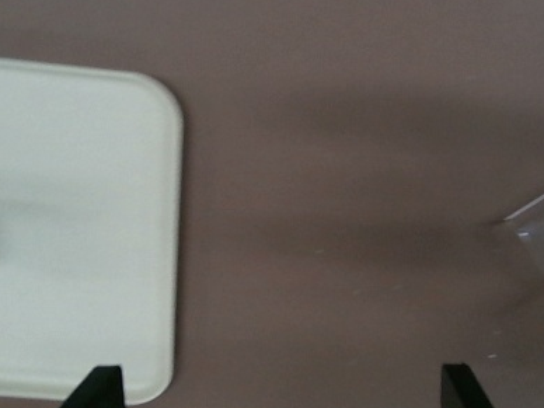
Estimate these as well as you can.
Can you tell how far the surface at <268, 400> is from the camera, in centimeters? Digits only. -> 46.5
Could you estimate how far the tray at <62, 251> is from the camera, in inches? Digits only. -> 16.7
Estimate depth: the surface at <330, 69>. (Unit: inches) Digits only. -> 14.5
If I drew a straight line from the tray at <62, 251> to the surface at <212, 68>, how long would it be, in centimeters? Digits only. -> 18.2
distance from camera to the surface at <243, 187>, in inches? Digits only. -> 15.8
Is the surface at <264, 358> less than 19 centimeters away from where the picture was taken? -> no
